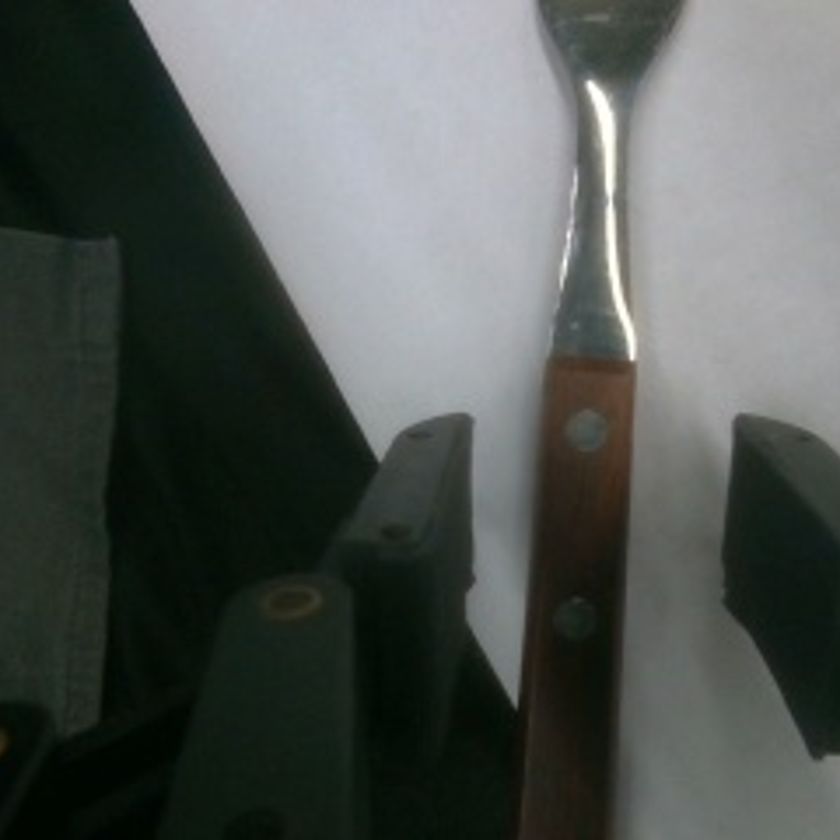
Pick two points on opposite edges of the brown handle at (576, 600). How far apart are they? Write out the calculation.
Actual size ≈ 1.4 cm
Edges: (529, 597), (620, 603)
Apparent size = sqrt((620 - 529)^2 + (603 - 597)^2) = 91 px
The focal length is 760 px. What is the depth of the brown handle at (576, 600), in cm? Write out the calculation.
Depth = focal length * actual size / apparent size = 760 * 1.4 / 91 = 11.7 cm
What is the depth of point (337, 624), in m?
0.064
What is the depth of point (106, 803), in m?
0.060
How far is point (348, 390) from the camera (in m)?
0.122
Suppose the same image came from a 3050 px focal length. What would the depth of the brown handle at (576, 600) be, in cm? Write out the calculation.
Depth = focal length * actual size / apparent size = 3050 * 1.4 / 91 = 46.9 cm
